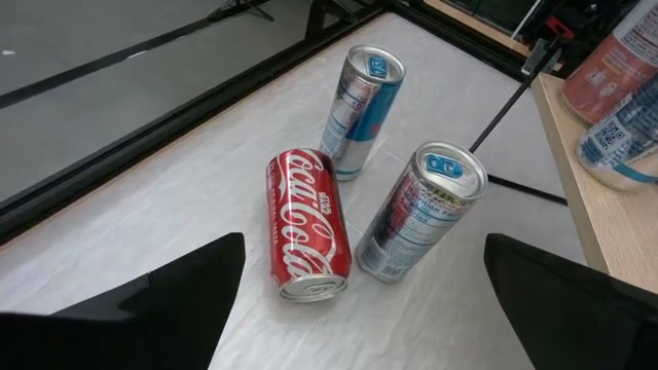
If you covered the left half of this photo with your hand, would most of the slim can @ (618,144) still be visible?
yes
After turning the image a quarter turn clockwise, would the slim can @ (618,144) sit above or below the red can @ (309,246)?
below
